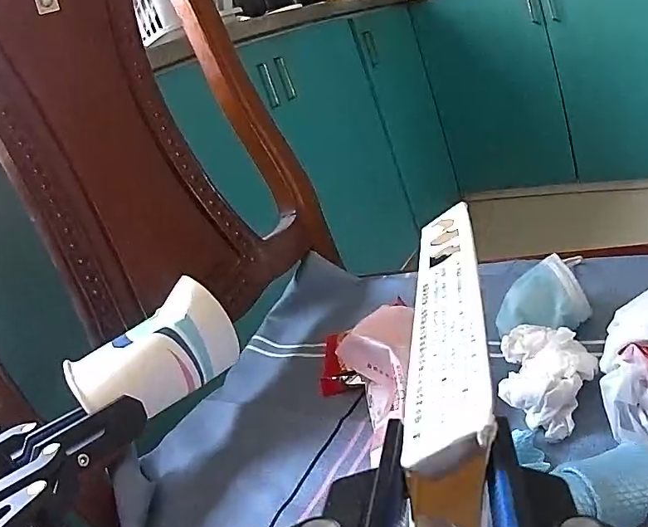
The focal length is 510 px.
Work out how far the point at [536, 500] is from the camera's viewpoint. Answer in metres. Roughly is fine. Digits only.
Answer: 0.08
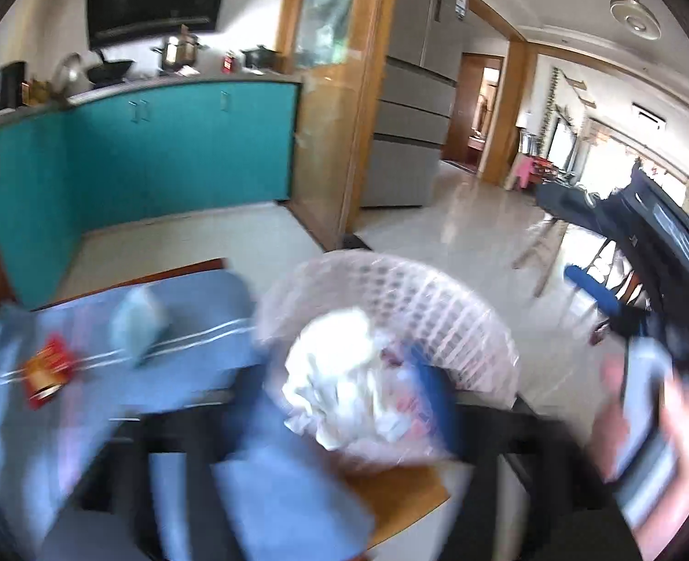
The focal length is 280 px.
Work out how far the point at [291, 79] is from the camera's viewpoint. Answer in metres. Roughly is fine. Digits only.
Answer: 1.19
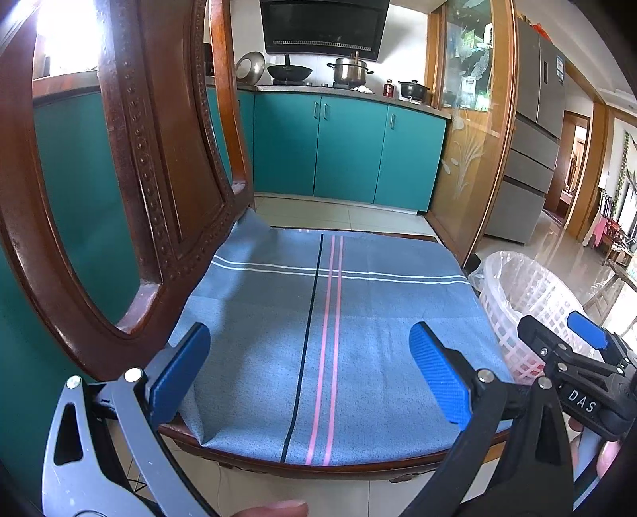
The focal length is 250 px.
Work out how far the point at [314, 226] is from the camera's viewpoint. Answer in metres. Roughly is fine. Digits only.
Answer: 1.38
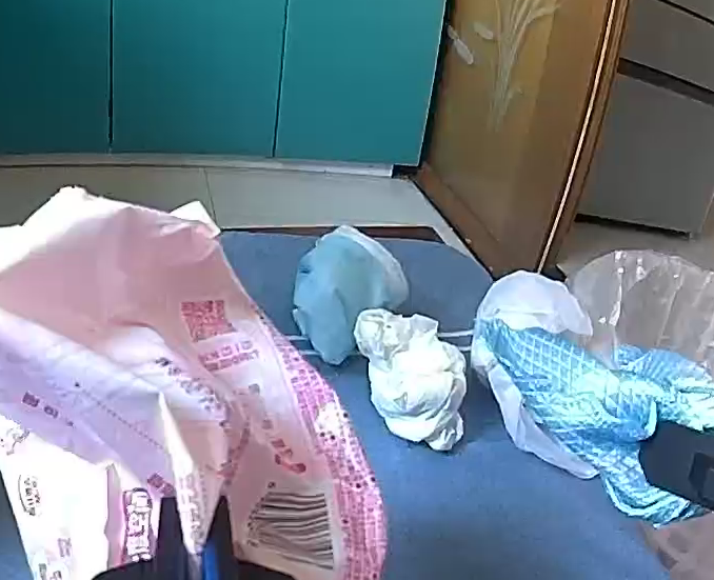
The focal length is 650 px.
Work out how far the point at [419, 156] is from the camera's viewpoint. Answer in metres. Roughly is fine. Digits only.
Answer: 1.81
